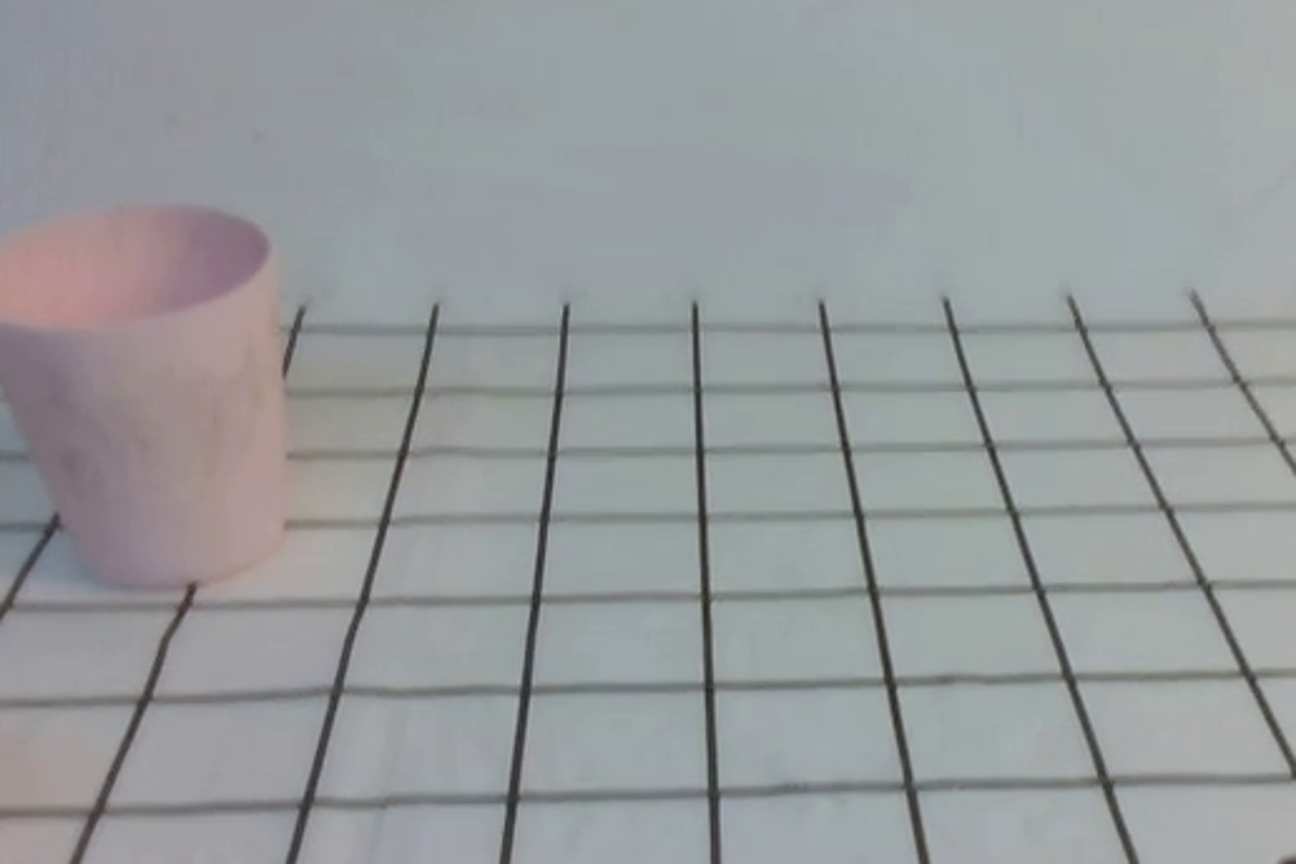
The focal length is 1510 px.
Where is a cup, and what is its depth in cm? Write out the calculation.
Position in the image: (139, 390)
Edge pixels: (116, 208), (152, 586)
Size in the image = √((152 − 116)² + (586 − 208)²) = 380 px
True size ≈ 11.1 cm
Depth = focal length × true size / size in the image = 1510 × 11.1 / 380 = 44.1 cm
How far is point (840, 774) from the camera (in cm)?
39.7
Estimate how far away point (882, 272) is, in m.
0.602
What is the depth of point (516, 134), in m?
0.555
